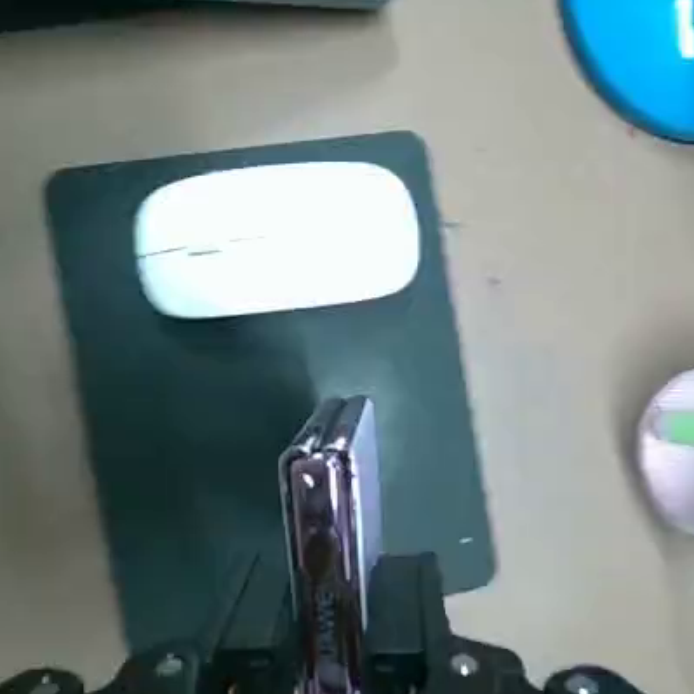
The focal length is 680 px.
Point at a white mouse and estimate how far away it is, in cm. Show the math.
Location: (277, 240)
Opposite edges: (136, 252), (418, 224)
Size in the image = √((418 − 136)² + (252 − 224)²) = 283 px
True size ≈ 11.3 cm
Distance from the camera = focal length × true size ÷ size in the image = 680 × 11.3 ÷ 283 = 27.2 cm
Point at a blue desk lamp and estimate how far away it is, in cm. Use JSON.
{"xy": [687, 40], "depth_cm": 31.8}
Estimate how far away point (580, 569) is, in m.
0.32
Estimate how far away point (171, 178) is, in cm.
28.0
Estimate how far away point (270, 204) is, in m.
0.26
